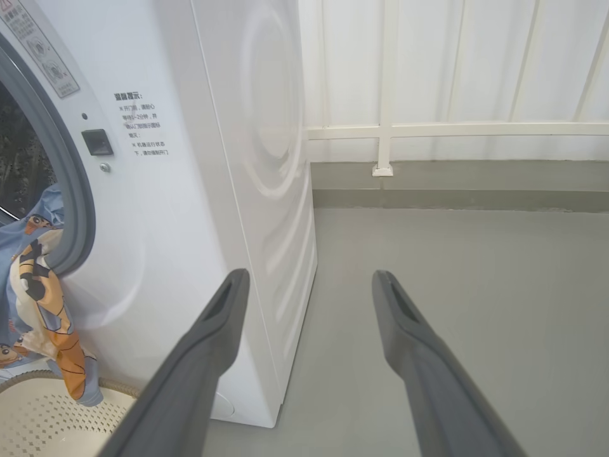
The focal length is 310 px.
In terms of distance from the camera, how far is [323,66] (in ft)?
3.550

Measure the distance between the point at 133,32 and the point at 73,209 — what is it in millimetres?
196

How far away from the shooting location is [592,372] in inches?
20.17

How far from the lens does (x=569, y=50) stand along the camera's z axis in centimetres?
93.6

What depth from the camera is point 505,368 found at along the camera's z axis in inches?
21.20

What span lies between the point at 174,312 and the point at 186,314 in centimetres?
1.4

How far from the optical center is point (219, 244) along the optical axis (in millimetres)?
288

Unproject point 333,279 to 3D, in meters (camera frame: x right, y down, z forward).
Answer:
(0.073, 0.132, 0.796)

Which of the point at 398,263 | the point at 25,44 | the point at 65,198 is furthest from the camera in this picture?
the point at 398,263

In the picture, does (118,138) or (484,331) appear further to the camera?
(484,331)

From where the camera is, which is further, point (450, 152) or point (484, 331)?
point (450, 152)

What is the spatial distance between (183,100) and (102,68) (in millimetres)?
58

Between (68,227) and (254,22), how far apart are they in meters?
0.302

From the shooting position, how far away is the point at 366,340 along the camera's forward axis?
2.041 feet

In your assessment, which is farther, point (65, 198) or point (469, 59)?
point (469, 59)

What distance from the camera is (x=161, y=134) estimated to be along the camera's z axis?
23.9 cm

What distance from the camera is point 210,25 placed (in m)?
0.262

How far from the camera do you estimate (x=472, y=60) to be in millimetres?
1008

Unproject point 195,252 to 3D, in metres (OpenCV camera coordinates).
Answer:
(-0.104, 0.023, 0.294)

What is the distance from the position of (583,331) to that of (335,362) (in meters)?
0.498

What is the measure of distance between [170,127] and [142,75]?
0.037 meters

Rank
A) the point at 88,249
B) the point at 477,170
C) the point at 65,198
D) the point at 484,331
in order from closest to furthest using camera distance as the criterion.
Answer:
1. the point at 65,198
2. the point at 88,249
3. the point at 484,331
4. the point at 477,170

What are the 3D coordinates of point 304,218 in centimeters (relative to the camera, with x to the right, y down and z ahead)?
(-0.2, -2.0, 66.3)
